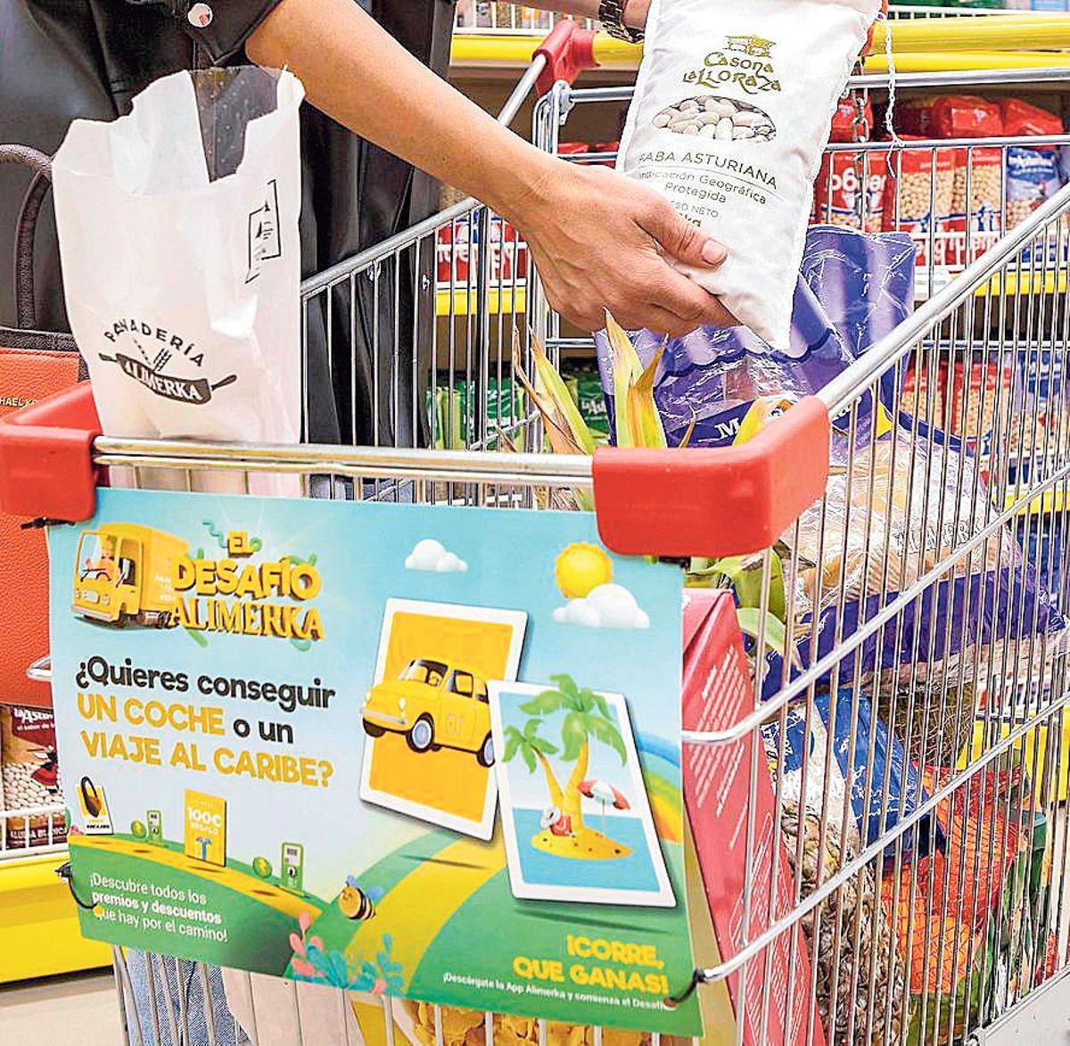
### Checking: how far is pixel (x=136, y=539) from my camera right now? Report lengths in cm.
140.2 centimetres.

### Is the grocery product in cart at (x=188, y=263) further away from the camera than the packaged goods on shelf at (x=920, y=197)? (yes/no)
No.

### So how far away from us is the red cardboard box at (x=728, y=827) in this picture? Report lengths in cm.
137.7 centimetres.

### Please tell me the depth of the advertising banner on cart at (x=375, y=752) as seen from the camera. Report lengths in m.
1.362 metres.

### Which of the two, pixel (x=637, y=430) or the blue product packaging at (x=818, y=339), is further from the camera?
The blue product packaging at (x=818, y=339).

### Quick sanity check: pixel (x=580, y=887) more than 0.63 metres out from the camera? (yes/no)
Yes.

